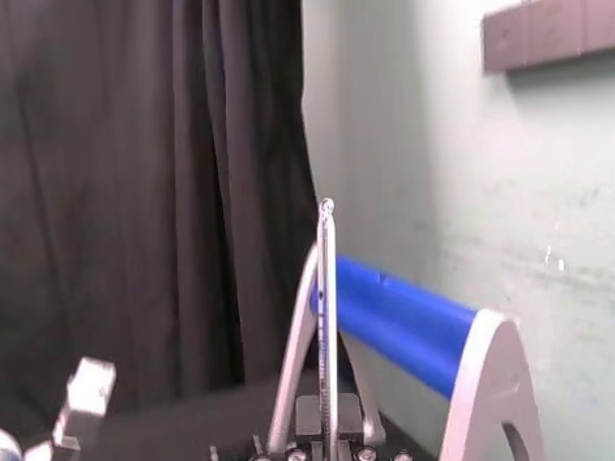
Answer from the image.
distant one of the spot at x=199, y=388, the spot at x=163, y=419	the spot at x=199, y=388
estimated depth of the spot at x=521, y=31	71.8 cm
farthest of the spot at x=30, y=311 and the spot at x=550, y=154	the spot at x=30, y=311
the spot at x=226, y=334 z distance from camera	116.6 cm
